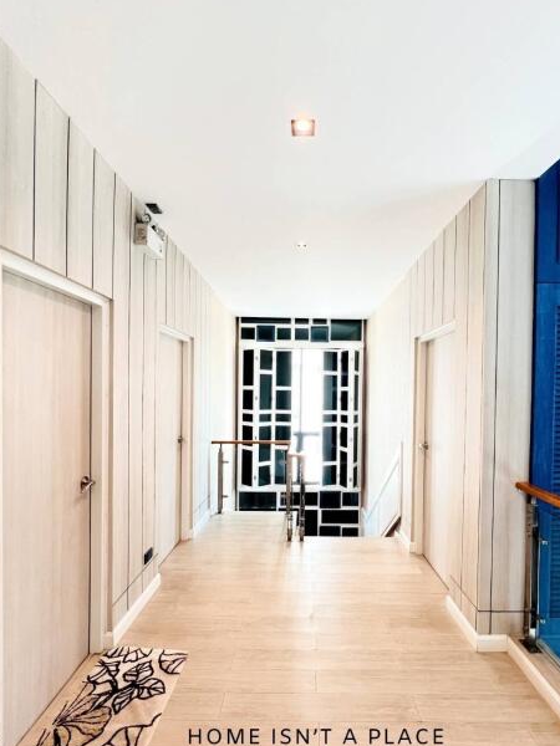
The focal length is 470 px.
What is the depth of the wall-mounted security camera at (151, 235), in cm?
294.3
